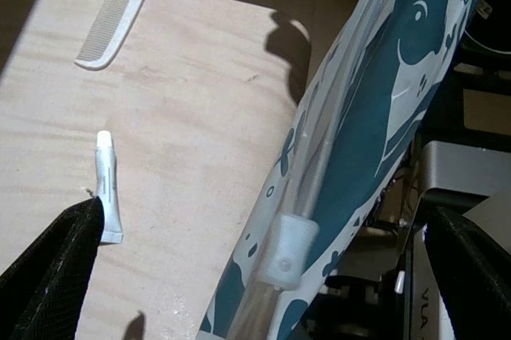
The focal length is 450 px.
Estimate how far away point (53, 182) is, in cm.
28.2
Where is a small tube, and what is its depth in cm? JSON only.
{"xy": [107, 163], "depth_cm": 27.7}
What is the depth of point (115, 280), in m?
0.265
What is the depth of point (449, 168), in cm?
42.1
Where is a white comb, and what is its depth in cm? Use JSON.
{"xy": [98, 53], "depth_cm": 31.6}
